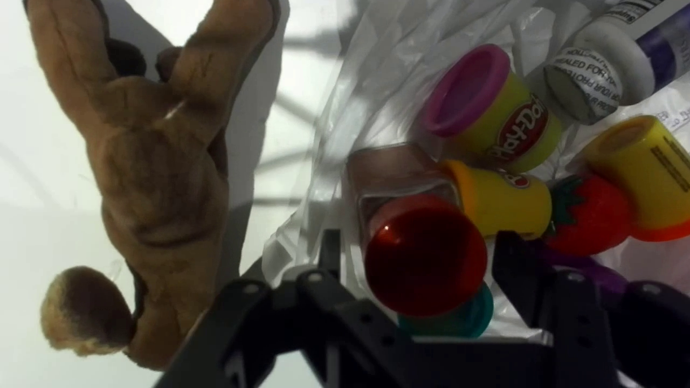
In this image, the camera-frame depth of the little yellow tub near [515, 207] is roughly 20.3 centimeters.
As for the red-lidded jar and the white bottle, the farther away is the white bottle.
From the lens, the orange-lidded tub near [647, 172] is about 20.0 centimeters away.
